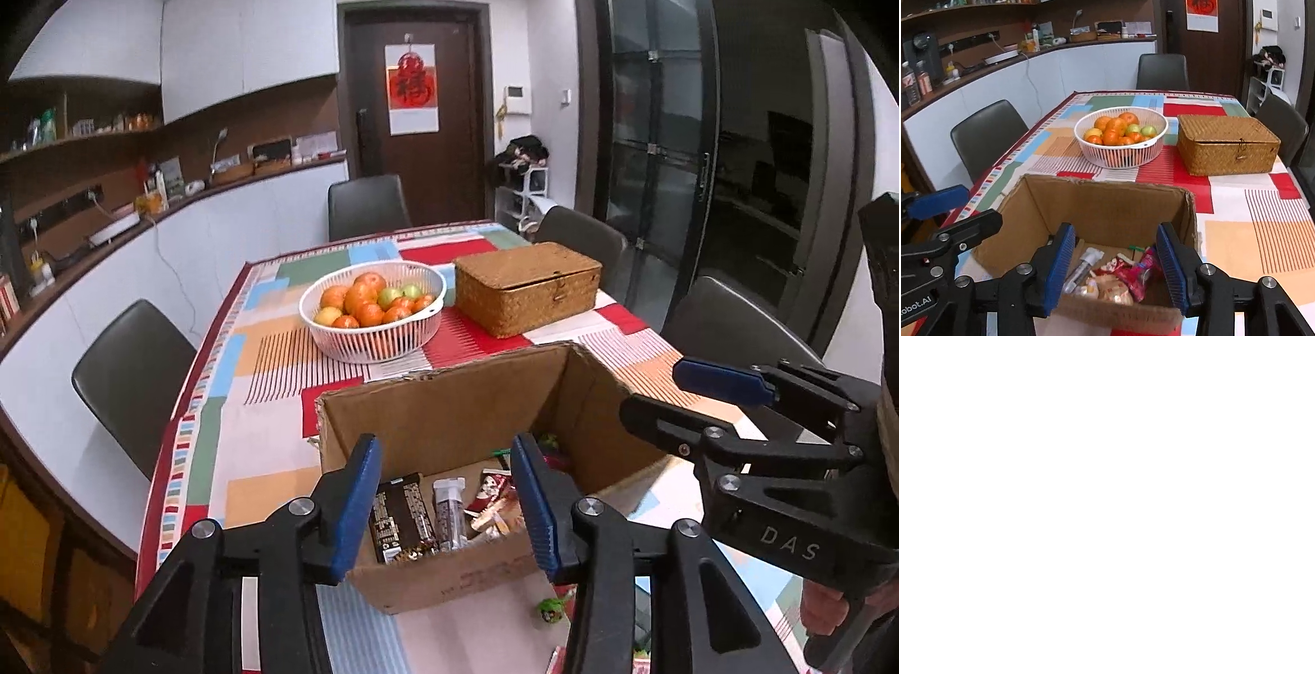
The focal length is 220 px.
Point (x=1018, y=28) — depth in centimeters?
approximately 175.2 centimeters
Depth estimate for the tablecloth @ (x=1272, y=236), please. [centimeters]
approximately 31.6 centimeters
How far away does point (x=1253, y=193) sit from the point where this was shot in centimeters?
approximately 41.3 centimeters
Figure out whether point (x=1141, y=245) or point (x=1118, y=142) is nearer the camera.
point (x=1141, y=245)
